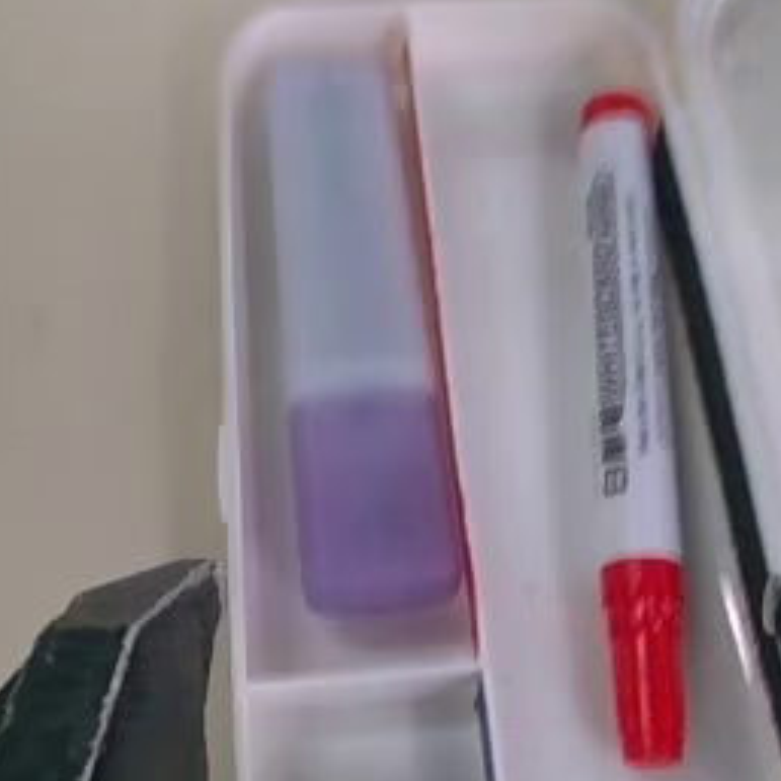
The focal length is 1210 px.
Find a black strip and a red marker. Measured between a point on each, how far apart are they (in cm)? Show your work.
Black strip: at (676, 232), depth ≈ 22.6 cm
Red marker: at (642, 581), depth ≈ 19.7 cm
Difference across the image ≈ 6.4 cm
Depth difference = 22.6 - 19.7 = 2.9 cm
Total distance = √(difference across the image² + depth difference²) = √(6.4² + 2.9²) = 7.0 cm
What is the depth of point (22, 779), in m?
0.067
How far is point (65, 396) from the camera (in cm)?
22.0
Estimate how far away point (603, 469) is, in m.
0.210
